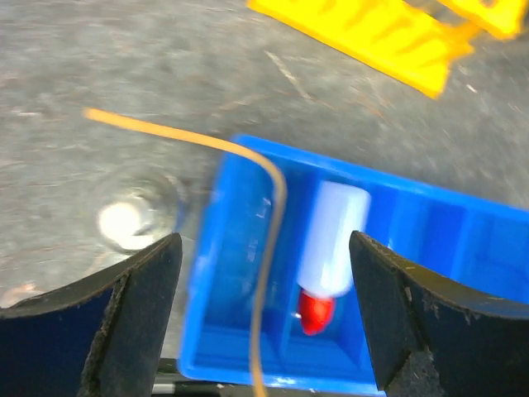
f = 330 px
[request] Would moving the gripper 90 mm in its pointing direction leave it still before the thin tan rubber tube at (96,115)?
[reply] Yes.
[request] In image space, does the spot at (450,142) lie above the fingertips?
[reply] Yes.
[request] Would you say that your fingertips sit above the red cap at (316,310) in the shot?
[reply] Yes.
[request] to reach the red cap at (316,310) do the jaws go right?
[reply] Yes.
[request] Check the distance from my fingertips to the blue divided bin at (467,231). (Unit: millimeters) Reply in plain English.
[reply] Close to 291 mm.
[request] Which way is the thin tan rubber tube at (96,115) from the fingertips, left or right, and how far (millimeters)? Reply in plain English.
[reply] Best guess: 164 mm left.
